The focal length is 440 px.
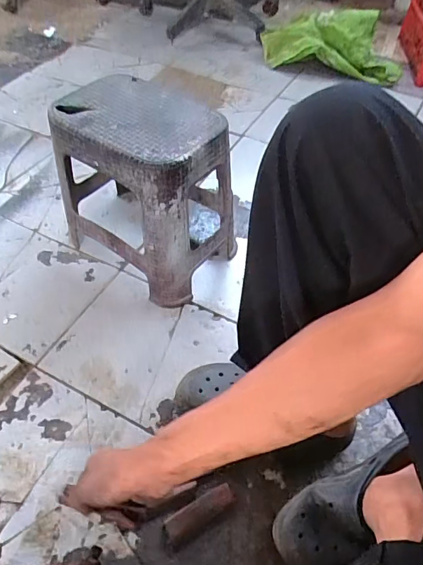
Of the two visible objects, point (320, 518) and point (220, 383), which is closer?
point (320, 518)

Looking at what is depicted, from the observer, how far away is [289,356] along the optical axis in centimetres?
37.4

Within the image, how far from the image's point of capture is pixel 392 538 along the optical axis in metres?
0.456

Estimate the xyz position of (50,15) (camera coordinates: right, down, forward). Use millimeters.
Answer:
(-595, -990, 1637)

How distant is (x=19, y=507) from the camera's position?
2.046 feet

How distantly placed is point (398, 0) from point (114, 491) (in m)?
1.999

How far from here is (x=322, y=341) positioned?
359 mm

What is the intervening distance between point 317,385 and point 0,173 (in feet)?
3.318

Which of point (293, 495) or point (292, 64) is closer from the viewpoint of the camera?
point (293, 495)

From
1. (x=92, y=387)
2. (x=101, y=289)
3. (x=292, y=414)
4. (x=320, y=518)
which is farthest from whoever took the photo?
(x=101, y=289)

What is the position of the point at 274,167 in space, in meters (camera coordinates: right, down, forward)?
(0.058, -0.105, 0.407)

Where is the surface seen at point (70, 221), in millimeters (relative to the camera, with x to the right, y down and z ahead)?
(-291, -125, 911)

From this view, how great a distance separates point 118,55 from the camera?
4.701ft

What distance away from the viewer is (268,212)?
45.3 centimetres

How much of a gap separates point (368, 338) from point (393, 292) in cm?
4.0

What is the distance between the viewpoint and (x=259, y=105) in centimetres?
131.6

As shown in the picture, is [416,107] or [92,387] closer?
[92,387]

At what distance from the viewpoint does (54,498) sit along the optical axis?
625 millimetres

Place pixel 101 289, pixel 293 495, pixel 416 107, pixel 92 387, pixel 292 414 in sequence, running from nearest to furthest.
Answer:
1. pixel 292 414
2. pixel 293 495
3. pixel 92 387
4. pixel 101 289
5. pixel 416 107

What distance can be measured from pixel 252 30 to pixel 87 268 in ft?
3.701

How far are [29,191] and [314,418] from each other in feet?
2.999

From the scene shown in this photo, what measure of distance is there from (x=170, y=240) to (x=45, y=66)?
102.9 centimetres

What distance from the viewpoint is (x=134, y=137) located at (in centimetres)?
68.9
